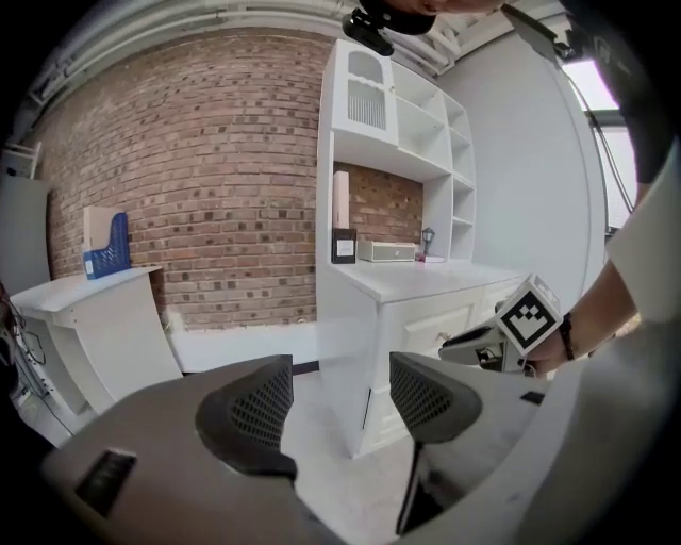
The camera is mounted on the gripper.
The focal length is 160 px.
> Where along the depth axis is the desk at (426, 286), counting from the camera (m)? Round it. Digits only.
0.33
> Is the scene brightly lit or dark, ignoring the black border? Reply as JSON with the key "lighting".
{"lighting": "bright"}
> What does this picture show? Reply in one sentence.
A wide-angle view past two dark gripper fingers shows a white cabinet with shelves against a brick wall, a white desk holding a blue file holder on the left, and a person's arm with a black-and-white marker cube near the hand on the right.
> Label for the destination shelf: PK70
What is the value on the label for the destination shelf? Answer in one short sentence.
The destination shelf label is PK70.
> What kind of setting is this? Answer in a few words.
An indoor room with brick wall
